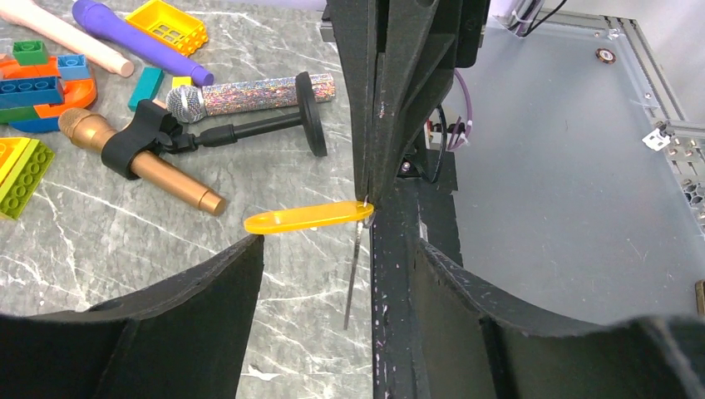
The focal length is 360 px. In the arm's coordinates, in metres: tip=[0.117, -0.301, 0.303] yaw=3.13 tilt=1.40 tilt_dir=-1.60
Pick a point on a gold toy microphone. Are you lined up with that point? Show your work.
Gold toy microphone: at (84, 125)
Where the gripper would land if lowered straight down: (319, 342)
Error right in the image: about -0.303 m
Error up in the image: about 0.235 m
Image right, in the arm's axes = (cos(yaw), sin(yaw)) = (cos(3.13), sin(3.13)) = (-1.000, 0.012)
Image up, in the arm's axes = (-sin(yaw), cos(yaw)) = (-0.012, -1.000)
Move = error right * image right + error up * image up = -0.303 * (-1.000, 0.012) + 0.235 * (-0.012, -1.000) = (0.300, -0.239) m
New position = tip + move = (0.117, -0.301) + (0.300, -0.239) = (0.417, -0.540) m
Length of the move = sqrt(0.300^2 + (-0.239)^2) = 0.384 m
Lined up (within 0.02 m)? 0.384 >= 0.02, so no
